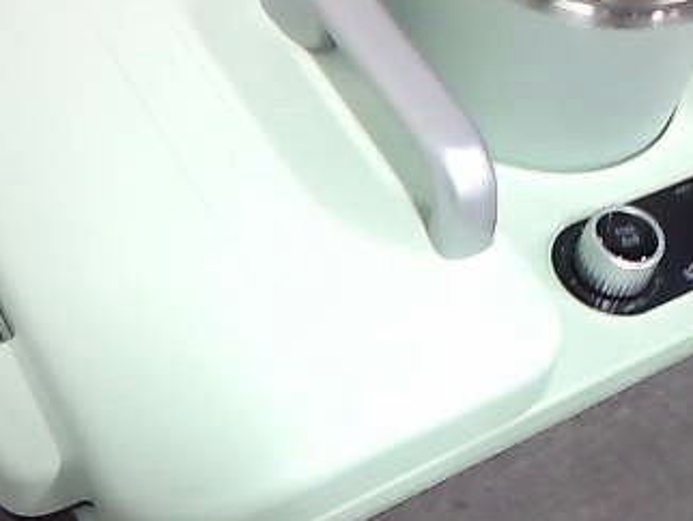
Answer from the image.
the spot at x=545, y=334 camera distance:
331mm
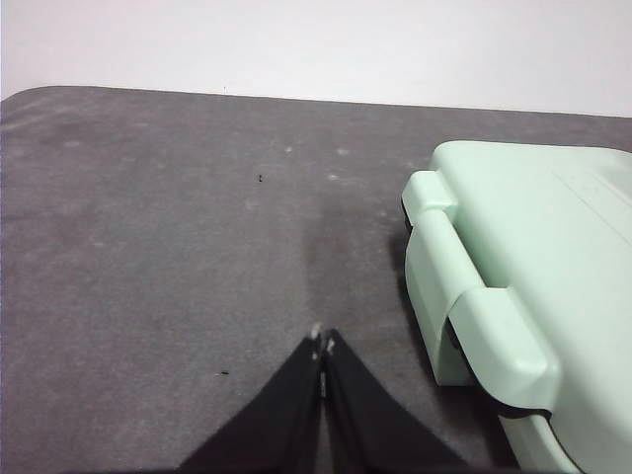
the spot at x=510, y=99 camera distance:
716mm
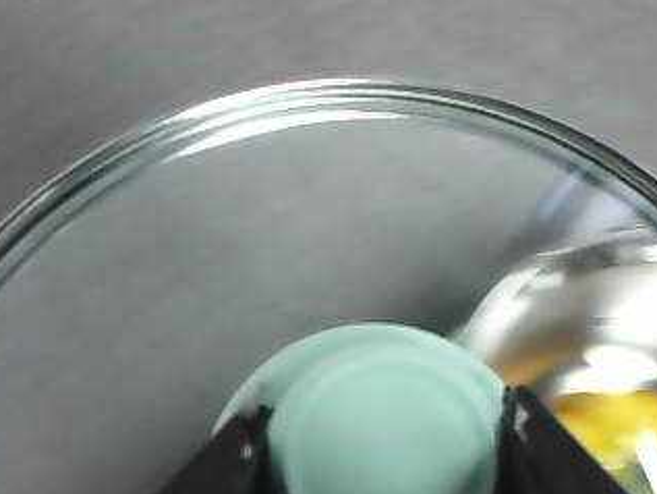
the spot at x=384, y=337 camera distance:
117mm
